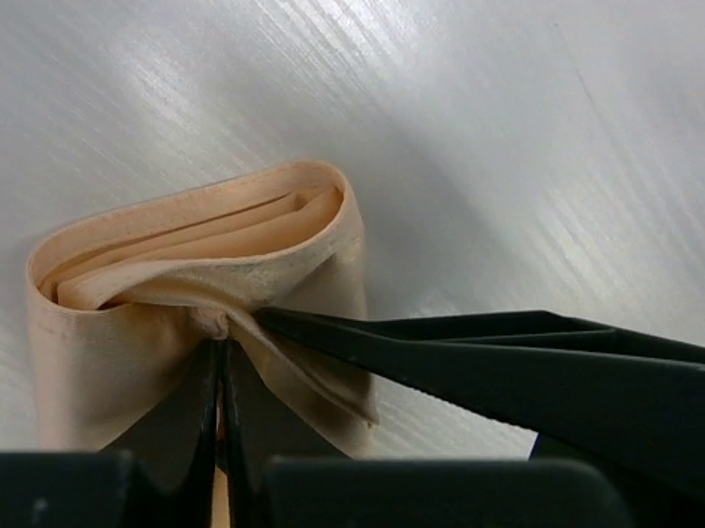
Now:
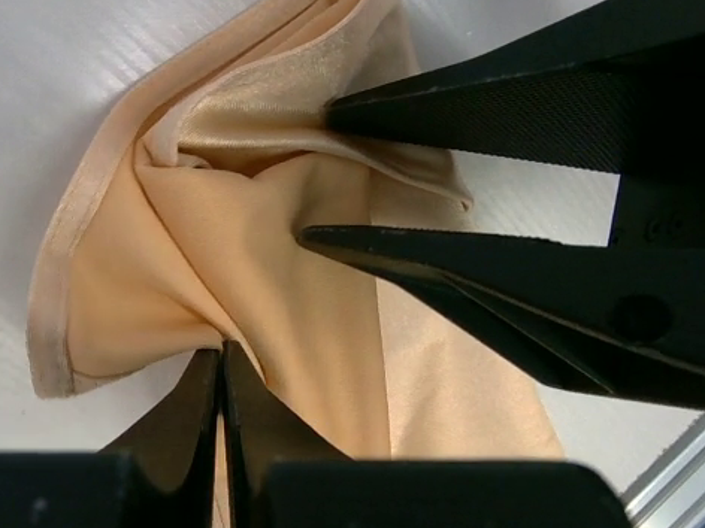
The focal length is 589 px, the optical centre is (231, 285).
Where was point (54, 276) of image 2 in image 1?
out of view
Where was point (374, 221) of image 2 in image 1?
hidden
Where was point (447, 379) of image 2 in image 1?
out of view
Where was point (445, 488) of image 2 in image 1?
on the gripper
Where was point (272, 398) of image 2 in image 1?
on the gripper
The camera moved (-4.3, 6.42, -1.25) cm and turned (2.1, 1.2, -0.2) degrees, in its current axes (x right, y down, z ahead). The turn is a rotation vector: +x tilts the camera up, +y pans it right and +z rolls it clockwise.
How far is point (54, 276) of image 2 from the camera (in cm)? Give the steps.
Same point in image 1: out of view, so can't triangulate
Depth by eye ≈ 14.4 cm
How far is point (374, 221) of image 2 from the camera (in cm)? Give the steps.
Same point in image 1: hidden, so can't triangulate
Depth by eye ≈ 17.1 cm
